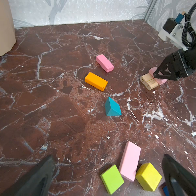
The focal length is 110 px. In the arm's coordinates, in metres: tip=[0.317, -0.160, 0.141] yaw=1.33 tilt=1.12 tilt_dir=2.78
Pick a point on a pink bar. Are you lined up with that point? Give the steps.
Pink bar: pixel (129, 161)
Spot straight below the gripper: (88, 174)
Gap right in the picture ~ 0.077 m
Gap up in the picture ~ 0.019 m
Picture right, in the arm's axes = (cos(yaw), sin(yaw)) = (cos(1.33), sin(1.33)) = (0.238, 0.971)
Picture up, in the arm's axes = (-sin(yaw), cos(yaw)) = (-0.971, 0.238)
Move = gap right * picture right + gap up * picture up = 0.077 * (0.238, 0.971) + 0.019 * (-0.971, 0.238) = (0.000, 0.079) m
Goal = tip + move = (0.317, -0.160) + (0.000, 0.079) = (0.317, -0.081) m
Length of the move = sqrt(0.000**2 + 0.079**2) = 0.079 m
Lined up (within 0.02 m)? 0.079 >= 0.02, so no
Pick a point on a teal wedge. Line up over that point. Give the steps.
Teal wedge: pixel (112, 108)
Spot straight below the gripper: (88, 174)
Gap right in the picture ~ 0.039 m
Gap up in the picture ~ 0.115 m
Picture right, in the arm's axes = (cos(yaw), sin(yaw)) = (cos(1.33), sin(1.33)) = (0.238, 0.971)
Picture up, in the arm's axes = (-sin(yaw), cos(yaw)) = (-0.971, 0.238)
Move = gap right * picture right + gap up * picture up = 0.039 * (0.238, 0.971) + 0.115 * (-0.971, 0.238) = (-0.102, 0.065) m
Goal = tip + move = (0.317, -0.160) + (-0.102, 0.065) = (0.215, -0.095) m
Length of the move = sqrt((-0.102)**2 + 0.065**2) = 0.121 m
Lined up to begin with (within 0.02 m)? 0.121 >= 0.02, so no
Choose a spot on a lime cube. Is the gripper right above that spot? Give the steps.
Lime cube: pixel (112, 179)
Spot straight below the gripper: (88, 174)
Gap right in the picture ~ 0.040 m
Gap up in the picture ~ -0.008 m
Picture right, in the arm's axes = (cos(yaw), sin(yaw)) = (cos(1.33), sin(1.33)) = (0.238, 0.971)
Picture up, in the arm's axes = (-sin(yaw), cos(yaw)) = (-0.971, 0.238)
Move = gap right * picture right + gap up * picture up = 0.040 * (0.238, 0.971) + (-0.008) * (-0.971, 0.238) = (0.017, 0.037) m
Goal = tip + move = (0.317, -0.160) + (0.017, 0.037) = (0.334, -0.123) m
Length of the move = sqrt(0.017**2 + 0.037**2) = 0.041 m
Lined up (within 0.02 m)? 0.041 >= 0.02, so no
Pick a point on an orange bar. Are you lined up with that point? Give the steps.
Orange bar: pixel (96, 81)
Spot straight below the gripper: (88, 174)
Gap right in the picture ~ -0.001 m
Gap up in the picture ~ 0.196 m
Picture right, in the arm's axes = (cos(yaw), sin(yaw)) = (cos(1.33), sin(1.33)) = (0.238, 0.971)
Picture up, in the arm's axes = (-sin(yaw), cos(yaw)) = (-0.971, 0.238)
Move = gap right * picture right + gap up * picture up = -0.001 * (0.238, 0.971) + 0.196 * (-0.971, 0.238) = (-0.191, 0.046) m
Goal = tip + move = (0.317, -0.160) + (-0.191, 0.046) = (0.126, -0.114) m
Length of the move = sqrt((-0.191)**2 + 0.046**2) = 0.196 m
Lined up (within 0.02 m)? 0.196 >= 0.02, so no
